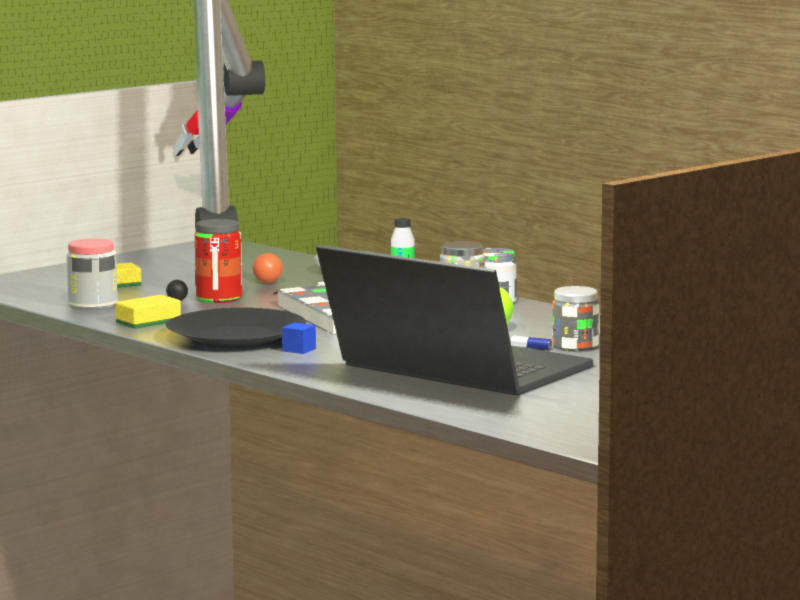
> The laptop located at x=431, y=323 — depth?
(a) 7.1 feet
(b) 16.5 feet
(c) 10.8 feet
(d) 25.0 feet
(c)
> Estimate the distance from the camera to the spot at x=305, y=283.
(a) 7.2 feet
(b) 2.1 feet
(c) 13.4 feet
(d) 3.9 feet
(c)
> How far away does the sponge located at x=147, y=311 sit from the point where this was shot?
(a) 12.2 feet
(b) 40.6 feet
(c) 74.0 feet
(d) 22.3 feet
(a)
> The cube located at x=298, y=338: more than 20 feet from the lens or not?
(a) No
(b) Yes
(a)
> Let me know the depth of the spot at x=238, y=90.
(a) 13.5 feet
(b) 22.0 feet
(a)
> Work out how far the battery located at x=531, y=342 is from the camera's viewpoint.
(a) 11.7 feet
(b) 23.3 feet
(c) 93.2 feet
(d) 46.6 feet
(a)
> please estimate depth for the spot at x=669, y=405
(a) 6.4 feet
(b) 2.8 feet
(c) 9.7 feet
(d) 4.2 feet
(c)
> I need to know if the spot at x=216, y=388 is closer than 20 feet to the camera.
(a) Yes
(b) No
(a)
